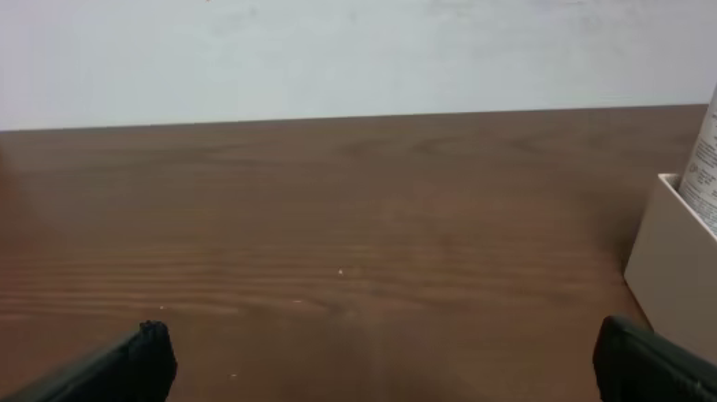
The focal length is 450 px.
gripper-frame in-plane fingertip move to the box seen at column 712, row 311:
7.0 inches right and 3.5 inches down
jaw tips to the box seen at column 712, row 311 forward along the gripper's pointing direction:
4.2 inches
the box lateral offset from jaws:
7.0 inches right
